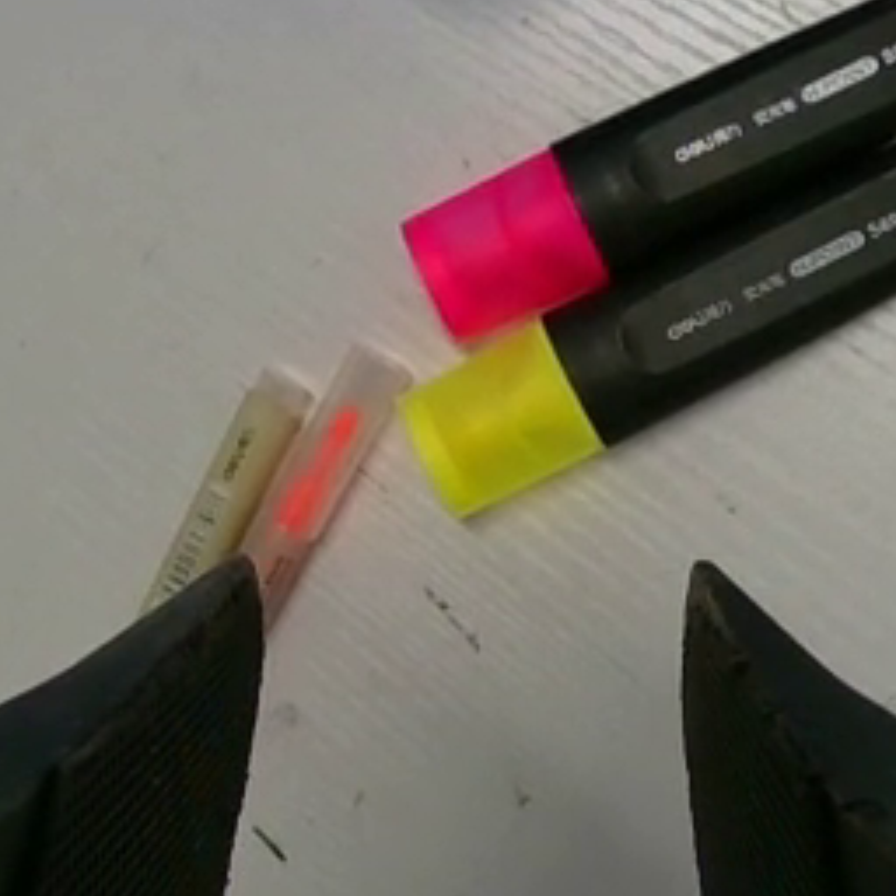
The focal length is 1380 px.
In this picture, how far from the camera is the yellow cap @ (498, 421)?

about 25.0 centimetres

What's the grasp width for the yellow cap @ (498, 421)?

about 3.0 centimetres

